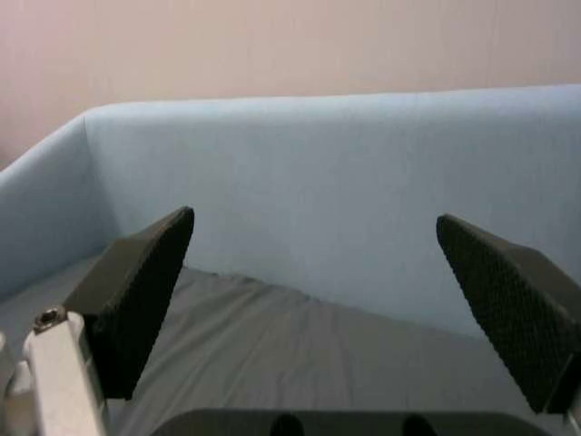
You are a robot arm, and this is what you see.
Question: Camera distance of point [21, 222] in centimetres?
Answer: ~77.8 cm

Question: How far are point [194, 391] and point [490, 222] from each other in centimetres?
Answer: ~58.5 cm

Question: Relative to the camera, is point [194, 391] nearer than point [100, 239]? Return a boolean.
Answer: True

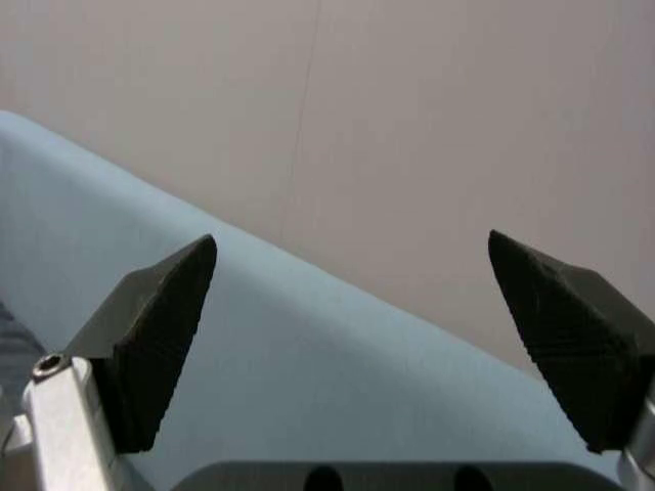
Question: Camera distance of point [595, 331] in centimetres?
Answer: ~7.8 cm

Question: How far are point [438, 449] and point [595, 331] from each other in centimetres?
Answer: ~33.5 cm

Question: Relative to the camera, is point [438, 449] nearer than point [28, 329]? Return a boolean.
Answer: True

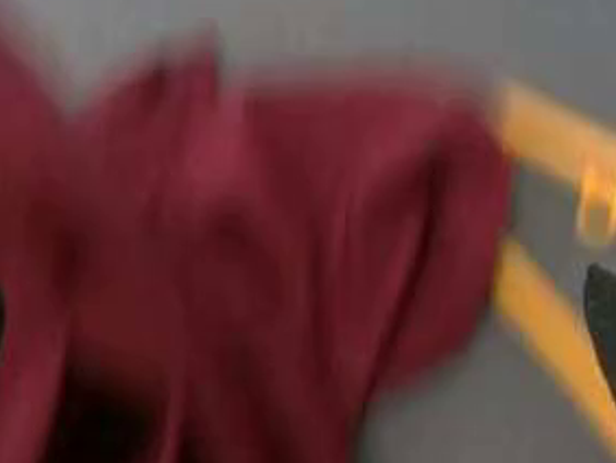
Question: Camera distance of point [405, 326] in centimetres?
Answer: ~34.6 cm

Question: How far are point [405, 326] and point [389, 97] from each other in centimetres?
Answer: ~10.8 cm

